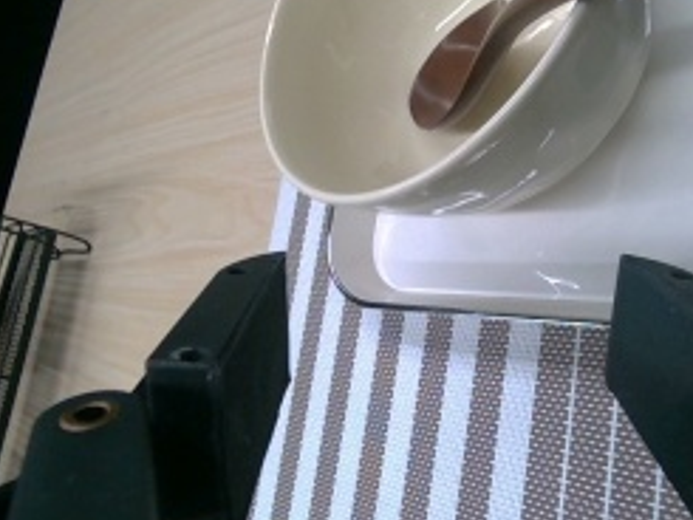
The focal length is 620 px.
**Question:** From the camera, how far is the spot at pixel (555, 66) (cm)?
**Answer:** 12.2 centimetres

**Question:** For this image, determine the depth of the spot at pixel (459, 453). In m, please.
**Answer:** 0.194 metres

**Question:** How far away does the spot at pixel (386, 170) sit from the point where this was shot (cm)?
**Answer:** 19.7 centimetres

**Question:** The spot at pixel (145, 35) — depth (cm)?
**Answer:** 49.4 centimetres

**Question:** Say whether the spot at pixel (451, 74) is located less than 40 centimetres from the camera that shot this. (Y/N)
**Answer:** Y

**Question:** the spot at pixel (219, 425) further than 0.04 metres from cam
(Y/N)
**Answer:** Y

